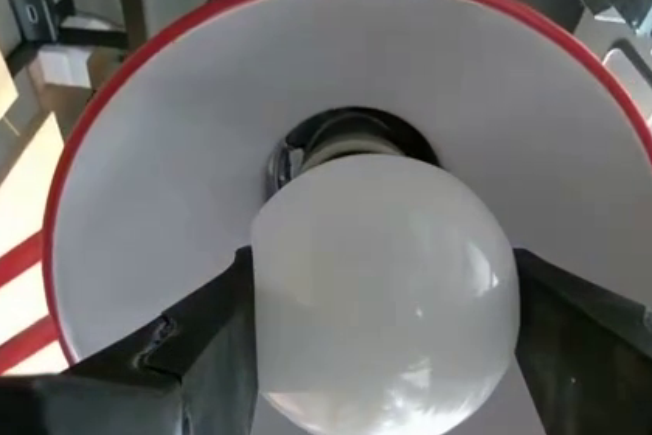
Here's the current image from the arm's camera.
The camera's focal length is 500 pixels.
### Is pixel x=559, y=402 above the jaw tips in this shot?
No

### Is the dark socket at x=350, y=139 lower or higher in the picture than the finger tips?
Higher

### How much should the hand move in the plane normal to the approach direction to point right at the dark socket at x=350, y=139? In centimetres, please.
Left: 0.9 cm / up: 2.5 cm

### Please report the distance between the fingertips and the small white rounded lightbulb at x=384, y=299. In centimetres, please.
About 2.5 cm

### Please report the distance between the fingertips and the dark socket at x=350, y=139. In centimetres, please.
About 3.1 cm

